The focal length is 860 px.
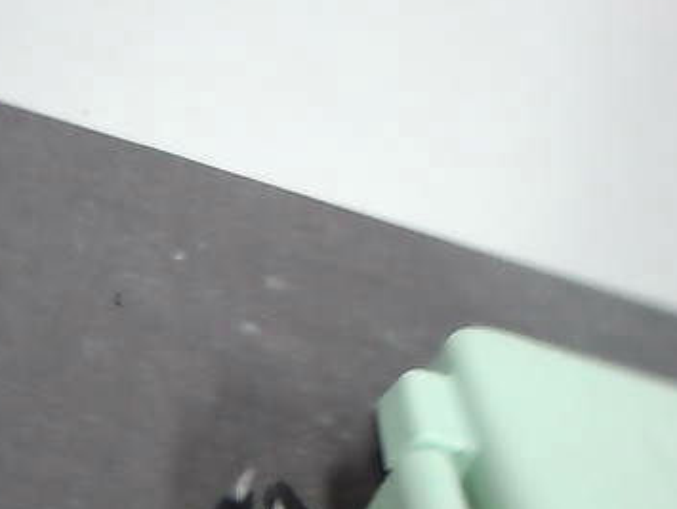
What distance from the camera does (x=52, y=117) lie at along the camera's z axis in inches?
26.63

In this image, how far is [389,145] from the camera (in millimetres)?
732

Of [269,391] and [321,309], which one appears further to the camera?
[321,309]

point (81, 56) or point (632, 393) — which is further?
point (81, 56)

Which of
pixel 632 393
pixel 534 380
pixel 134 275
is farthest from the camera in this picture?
pixel 134 275

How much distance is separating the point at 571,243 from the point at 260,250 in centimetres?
32.3

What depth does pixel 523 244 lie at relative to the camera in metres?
0.78

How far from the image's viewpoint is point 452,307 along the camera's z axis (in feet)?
2.05

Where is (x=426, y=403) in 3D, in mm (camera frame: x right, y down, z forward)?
(31, 53, 312)

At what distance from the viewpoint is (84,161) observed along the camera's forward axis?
618mm

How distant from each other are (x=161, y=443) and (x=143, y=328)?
0.09 m

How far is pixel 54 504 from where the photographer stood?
0.30 m

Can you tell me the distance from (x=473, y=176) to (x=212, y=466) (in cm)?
45.2

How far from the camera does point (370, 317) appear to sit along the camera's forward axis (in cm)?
55.6

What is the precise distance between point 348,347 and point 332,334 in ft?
0.05

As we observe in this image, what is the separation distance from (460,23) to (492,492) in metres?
0.50

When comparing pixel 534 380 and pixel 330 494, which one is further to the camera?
pixel 330 494

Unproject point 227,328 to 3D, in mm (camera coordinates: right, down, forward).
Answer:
(-61, 41, 472)

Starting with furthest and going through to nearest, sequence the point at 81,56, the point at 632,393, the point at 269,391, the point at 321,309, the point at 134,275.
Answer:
the point at 81,56
the point at 321,309
the point at 134,275
the point at 269,391
the point at 632,393

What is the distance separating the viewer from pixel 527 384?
33.5 centimetres

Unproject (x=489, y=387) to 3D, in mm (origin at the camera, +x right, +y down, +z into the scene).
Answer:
(55, 49, 322)

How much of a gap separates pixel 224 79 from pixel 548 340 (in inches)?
12.60

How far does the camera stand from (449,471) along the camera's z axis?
28.4cm
